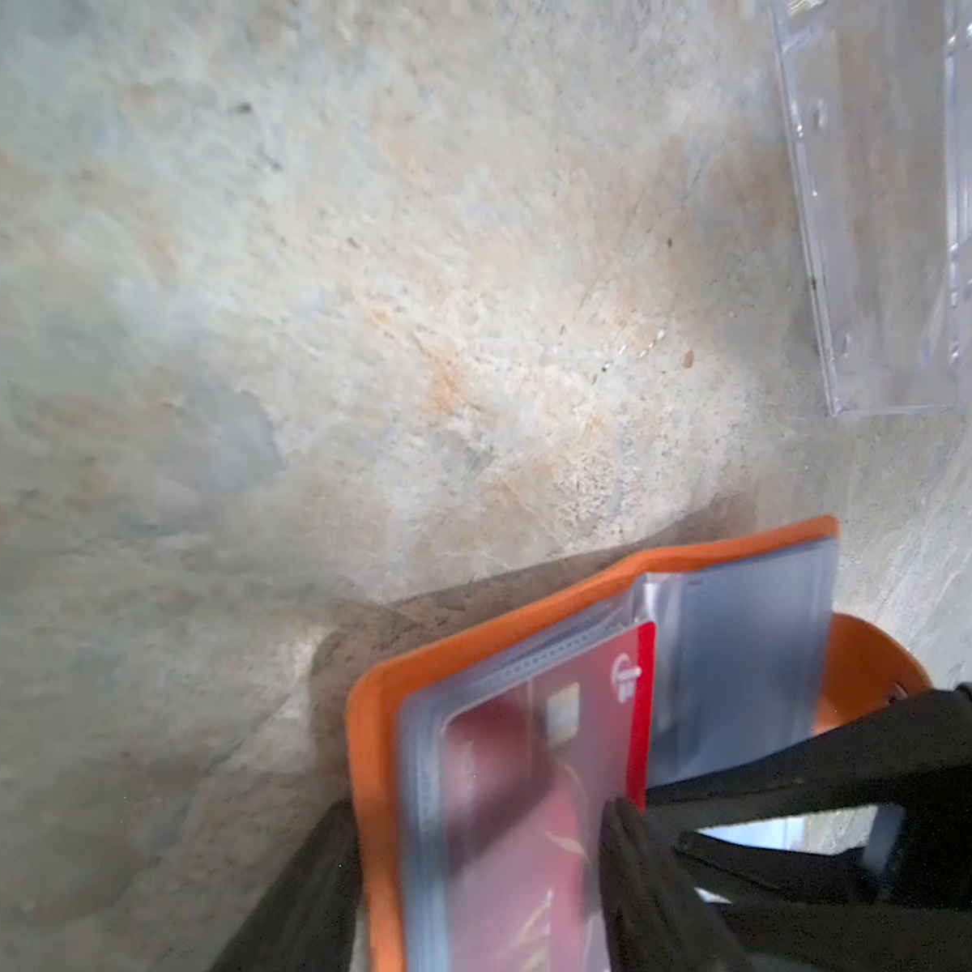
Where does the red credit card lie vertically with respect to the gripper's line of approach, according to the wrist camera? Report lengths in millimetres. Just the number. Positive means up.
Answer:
5
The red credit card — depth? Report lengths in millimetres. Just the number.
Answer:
102
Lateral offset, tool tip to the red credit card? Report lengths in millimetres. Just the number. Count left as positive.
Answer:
-14
